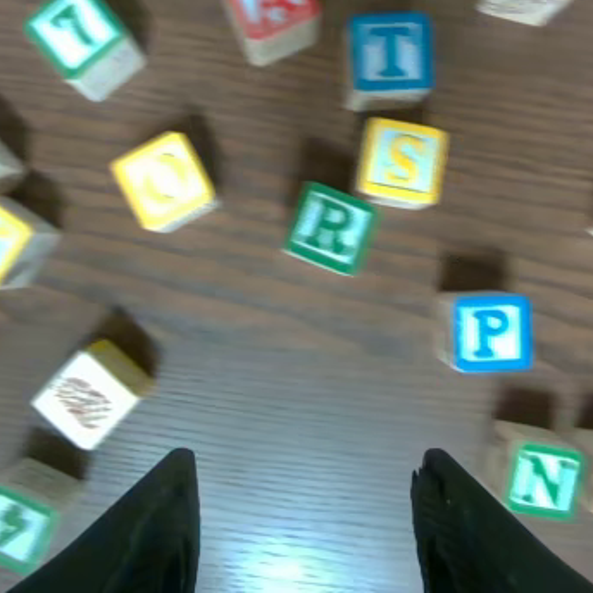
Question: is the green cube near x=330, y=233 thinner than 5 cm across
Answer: yes

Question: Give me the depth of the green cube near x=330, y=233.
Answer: It's 22.2 cm away.

